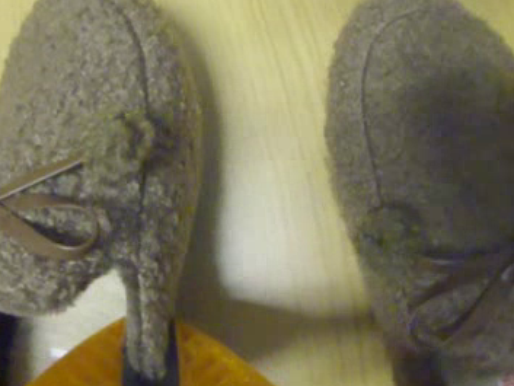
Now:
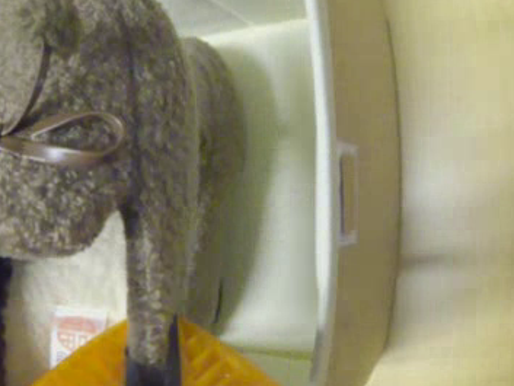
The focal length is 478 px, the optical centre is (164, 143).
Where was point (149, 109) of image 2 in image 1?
moved
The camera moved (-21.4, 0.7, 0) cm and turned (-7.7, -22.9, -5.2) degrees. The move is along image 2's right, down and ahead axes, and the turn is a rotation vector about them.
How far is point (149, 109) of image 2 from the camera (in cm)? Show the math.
In image 1: it moved, so can't triangulate
Depth by eye: about 13.6 cm
